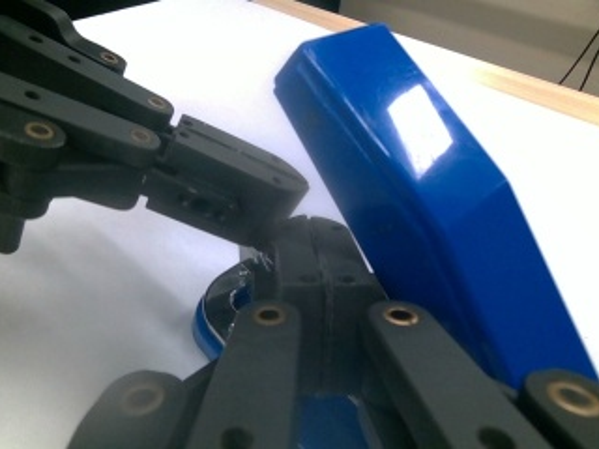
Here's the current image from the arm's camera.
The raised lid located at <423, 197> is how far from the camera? 7.4 cm
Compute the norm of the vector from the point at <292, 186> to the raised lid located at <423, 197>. 3.9 cm
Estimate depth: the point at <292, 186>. 10.4 cm
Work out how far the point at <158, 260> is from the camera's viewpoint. 16.0 cm
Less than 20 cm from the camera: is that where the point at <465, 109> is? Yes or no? no
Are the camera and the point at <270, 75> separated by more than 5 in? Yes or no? yes
